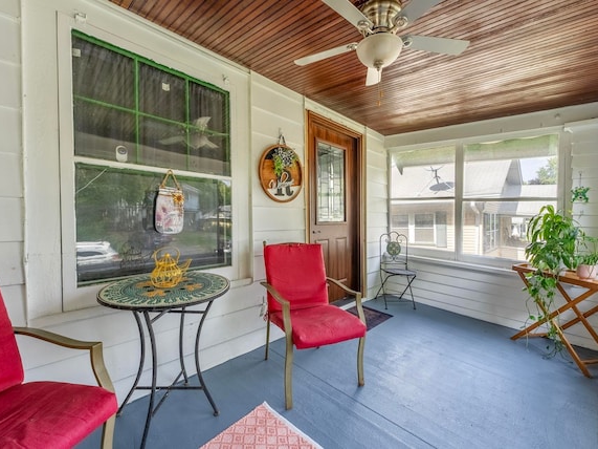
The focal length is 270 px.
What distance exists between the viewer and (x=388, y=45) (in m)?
1.38

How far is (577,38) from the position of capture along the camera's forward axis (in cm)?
177

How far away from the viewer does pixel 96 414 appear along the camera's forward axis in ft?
3.64

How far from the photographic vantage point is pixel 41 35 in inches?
62.1

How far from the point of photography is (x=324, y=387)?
2.02 meters

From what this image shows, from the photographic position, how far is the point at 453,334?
9.50ft

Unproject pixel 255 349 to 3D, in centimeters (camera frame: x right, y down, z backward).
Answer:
(-40, 116, -258)

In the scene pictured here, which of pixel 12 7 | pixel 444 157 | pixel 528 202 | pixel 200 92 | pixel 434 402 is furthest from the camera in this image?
pixel 444 157

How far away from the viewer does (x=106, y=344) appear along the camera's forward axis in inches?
71.0

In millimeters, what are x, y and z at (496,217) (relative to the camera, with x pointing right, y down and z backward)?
(2484, -85, -3309)

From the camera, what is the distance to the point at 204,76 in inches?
88.3

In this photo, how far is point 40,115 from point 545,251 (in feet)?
12.5

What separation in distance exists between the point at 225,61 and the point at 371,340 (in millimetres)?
2925

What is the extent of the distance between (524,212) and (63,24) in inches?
173

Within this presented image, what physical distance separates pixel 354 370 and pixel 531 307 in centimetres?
226

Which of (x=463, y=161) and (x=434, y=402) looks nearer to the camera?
(x=434, y=402)

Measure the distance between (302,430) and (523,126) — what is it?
3.82m

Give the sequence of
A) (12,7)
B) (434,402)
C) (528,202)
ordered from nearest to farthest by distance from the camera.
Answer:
(12,7)
(434,402)
(528,202)

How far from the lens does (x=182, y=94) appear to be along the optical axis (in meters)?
2.17

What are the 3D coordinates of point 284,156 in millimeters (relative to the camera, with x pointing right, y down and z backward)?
(-137, -672, -2746)

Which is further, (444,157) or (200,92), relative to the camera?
(444,157)

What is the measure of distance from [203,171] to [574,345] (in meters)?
3.99

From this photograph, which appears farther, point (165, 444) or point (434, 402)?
point (434, 402)
